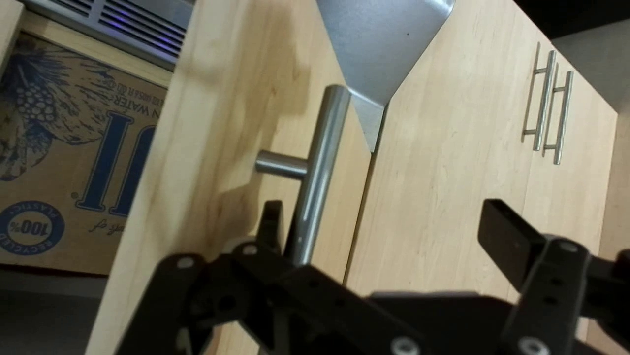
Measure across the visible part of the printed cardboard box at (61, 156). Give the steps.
True size ≈ 17.9 cm
Opposite edges: (27, 266), (92, 58)
Apparent size = √((92 - 27)² + (266 - 58)²) = 218 px
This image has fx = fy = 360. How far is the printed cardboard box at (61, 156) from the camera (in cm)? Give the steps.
Depth = focal length · true size / apparent size = 360 · 17.9 / 218 = 29.6 cm
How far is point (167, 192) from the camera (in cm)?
13.0
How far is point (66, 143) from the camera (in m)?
0.300
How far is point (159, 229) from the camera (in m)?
0.128
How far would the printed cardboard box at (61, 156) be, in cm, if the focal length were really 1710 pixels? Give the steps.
Depth = focal length · true size / apparent size = 1710 · 17.9 / 218 = 140.4 cm
